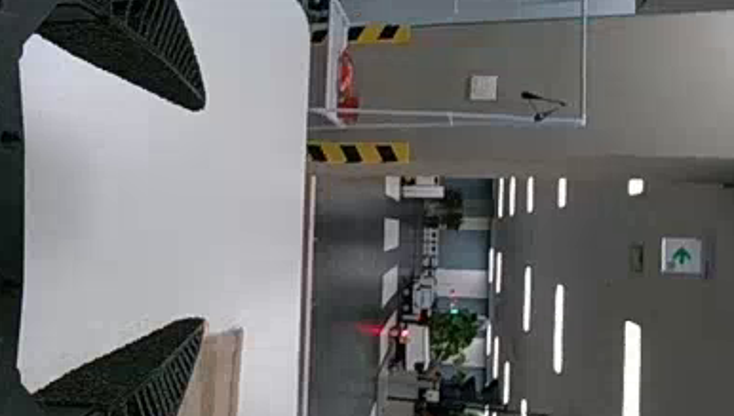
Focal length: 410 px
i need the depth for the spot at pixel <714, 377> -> 2.55 m
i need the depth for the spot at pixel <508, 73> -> 2.02 m
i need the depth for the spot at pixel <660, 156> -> 1.86 m
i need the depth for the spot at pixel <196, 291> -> 0.34 m
